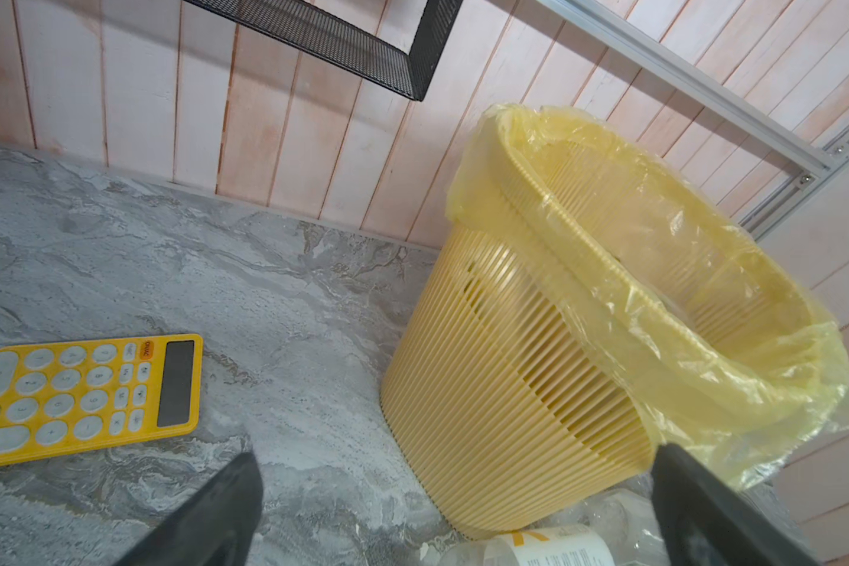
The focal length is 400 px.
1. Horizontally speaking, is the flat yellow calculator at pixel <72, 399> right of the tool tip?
No.
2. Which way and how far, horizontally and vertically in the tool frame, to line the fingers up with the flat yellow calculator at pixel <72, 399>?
Left: 28.8 centimeters; down: 14.5 centimeters.
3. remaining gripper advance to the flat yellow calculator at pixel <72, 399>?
15.2 centimeters.
